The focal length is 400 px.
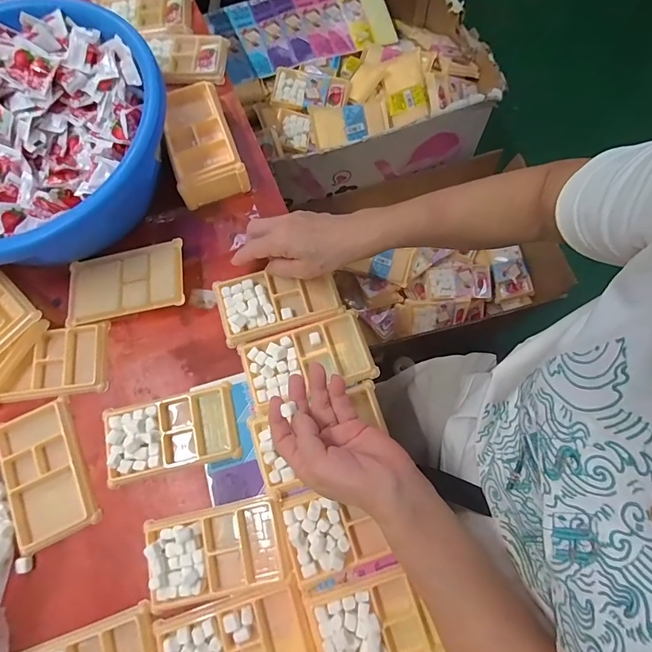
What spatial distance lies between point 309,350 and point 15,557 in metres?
0.351

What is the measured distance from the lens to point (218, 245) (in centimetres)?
49.7

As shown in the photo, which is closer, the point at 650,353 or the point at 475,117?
the point at 650,353

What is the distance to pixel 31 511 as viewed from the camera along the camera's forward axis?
1.335 ft

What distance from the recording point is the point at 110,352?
45.8 centimetres

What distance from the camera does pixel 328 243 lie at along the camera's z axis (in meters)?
0.393

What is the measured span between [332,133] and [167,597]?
0.683m

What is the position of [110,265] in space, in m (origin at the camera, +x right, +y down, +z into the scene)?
(-0.251, -0.070, 0.472)

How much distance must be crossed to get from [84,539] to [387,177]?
0.726m

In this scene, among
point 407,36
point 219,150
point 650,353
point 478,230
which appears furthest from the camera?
point 407,36

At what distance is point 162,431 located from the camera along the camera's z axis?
42.2 centimetres

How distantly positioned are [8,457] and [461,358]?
21.59 inches

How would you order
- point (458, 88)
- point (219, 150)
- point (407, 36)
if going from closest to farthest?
1. point (219, 150)
2. point (458, 88)
3. point (407, 36)

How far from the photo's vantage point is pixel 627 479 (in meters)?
0.237

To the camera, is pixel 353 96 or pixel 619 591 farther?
pixel 353 96

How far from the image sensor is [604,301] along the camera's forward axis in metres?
0.278

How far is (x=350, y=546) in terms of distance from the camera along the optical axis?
38.3cm

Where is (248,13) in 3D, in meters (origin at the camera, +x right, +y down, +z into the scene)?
(-0.147, -0.597, 0.772)

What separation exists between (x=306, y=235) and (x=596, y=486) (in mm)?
307

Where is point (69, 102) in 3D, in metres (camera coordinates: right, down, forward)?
(-0.294, -0.255, 0.463)

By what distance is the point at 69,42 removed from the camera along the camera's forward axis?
0.457m

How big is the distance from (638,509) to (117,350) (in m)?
0.480

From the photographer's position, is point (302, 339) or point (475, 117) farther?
point (475, 117)
